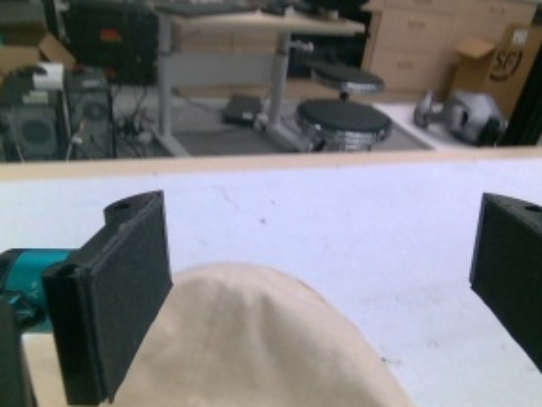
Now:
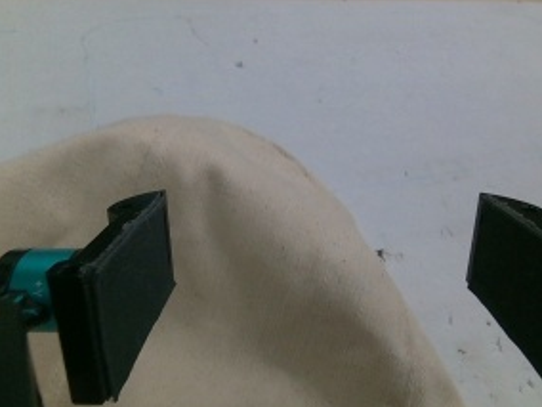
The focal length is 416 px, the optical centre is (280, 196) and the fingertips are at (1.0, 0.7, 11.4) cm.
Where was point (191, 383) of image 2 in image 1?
out of view
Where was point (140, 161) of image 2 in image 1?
[218, 292]
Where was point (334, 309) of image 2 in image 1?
[351, 387]
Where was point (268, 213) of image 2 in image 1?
[302, 323]
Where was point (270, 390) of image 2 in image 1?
out of view
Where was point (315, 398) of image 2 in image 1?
out of view
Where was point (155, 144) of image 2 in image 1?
[226, 280]
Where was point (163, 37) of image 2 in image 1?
[204, 202]
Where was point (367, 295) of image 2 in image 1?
[372, 379]
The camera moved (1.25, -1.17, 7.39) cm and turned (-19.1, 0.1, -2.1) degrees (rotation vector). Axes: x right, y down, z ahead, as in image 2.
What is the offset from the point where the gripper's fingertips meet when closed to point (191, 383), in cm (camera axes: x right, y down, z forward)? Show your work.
Match in image 1: out of view, so can't triangulate
Estimated depth ≈ 13.1 cm
Right of the camera = (x − centre x) × depth / focal length = (191 − 280) × 13.1 / 416 = -2.8 cm
Down from the camera = (y − centre y) × depth / focal length = (383 − 196) × 13.1 / 416 = 5.9 cm
From the fingertips = (right, down, depth) − fingertips = (-2.8, 5.9, 13.1) − (1.0, 0.7, 11.4) = (-3.8, 5.2, 1.7) cm
Between the fingers? no
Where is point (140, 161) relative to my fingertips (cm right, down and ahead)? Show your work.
Match in image 1: (218, 292)
Lens distortion: small
Without the rotation = (218, 292) rotated by (19.1, -0.1, 2.1) degrees = (218, 149)
Parallax in x = 218 − 140 = 78 px
Pixels from centre = 218 − 280 = -62 px
Depth = (focal length × move right − pixels from centre × move ahead) / parallax = (416 × 1.25 − (-62) × 7.39) / 78 = (520 − (-458.18)) / 78 = 978.18 / 78 = 12.5 cm
Right of the camera = (x − centre x) × depth / focal length = (140 − 280) × 12.5 / 416 = -4.2 cm
Down from the camera = (y − centre y) × depth / focal length = (161 − 196) × 12.5 / 416 = -1.1 cm
From the fingertips = (right, down, depth) − fingertips = (-4.2, -1.1, 12.5) − (1.0, 0.7, 11.4) = (-5.2, -1.8, 1.1) cm
Between the fingers? no
